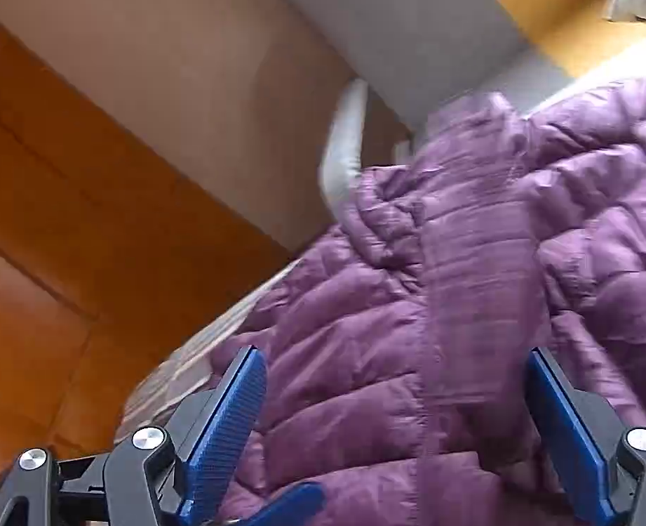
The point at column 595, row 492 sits 0.060 m from the camera.
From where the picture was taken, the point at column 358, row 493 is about 0.204 m away.
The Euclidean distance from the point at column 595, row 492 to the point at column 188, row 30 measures 1.545 m.
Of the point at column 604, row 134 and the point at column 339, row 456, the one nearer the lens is the point at column 604, row 134.
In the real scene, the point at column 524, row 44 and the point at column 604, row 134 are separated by 0.717 m, point to point.
